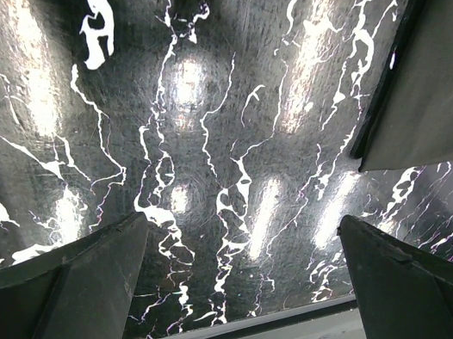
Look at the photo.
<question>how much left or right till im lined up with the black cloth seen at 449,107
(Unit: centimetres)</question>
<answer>right: 13.8</answer>
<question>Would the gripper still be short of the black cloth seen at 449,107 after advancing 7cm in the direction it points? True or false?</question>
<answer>true</answer>
